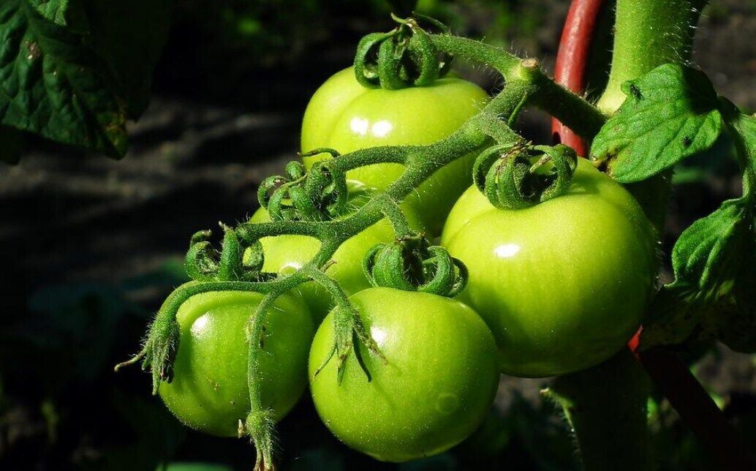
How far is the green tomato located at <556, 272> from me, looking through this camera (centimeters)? 46.0
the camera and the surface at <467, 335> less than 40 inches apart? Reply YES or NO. YES
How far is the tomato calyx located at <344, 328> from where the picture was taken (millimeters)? 431
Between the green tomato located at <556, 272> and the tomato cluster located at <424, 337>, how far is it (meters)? 0.050
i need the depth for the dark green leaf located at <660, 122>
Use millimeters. 481
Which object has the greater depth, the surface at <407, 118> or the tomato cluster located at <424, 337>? surface at <407, 118>
